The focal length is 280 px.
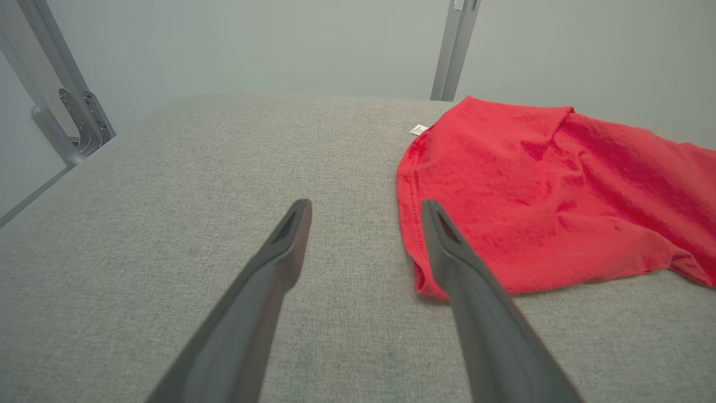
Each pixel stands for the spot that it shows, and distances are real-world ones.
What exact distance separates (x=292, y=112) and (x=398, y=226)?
0.244m

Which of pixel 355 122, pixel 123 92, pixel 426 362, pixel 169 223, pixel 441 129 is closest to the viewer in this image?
pixel 426 362

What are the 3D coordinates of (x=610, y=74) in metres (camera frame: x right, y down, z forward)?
(0.684, -0.310, 0.717)

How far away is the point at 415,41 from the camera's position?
673mm

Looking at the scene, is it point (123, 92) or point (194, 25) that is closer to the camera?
point (194, 25)

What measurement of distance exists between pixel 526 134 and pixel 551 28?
59.0 centimetres

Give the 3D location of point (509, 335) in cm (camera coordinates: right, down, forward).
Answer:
(3.3, 3.2, 5.8)

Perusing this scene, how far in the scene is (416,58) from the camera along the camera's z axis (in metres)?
0.701

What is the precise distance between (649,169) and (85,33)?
1139 mm

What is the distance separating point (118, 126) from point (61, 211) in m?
0.815

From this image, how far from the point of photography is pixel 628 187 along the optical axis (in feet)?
0.796

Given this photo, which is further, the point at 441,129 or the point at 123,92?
the point at 123,92

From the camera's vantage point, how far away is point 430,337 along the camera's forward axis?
0.164 m

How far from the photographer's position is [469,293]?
0.229ft

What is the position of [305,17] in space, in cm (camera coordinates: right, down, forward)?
(-13.1, -41.1, 64.4)

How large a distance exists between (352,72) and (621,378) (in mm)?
736

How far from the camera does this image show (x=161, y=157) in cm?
29.0

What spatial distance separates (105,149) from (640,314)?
53.8 cm

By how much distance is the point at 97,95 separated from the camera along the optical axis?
2.541 ft

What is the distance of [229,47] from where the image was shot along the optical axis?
27.19 inches

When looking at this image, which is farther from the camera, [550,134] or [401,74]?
[401,74]

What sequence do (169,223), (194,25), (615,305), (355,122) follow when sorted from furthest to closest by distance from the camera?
(194,25) → (355,122) → (169,223) → (615,305)

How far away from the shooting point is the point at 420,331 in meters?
0.166
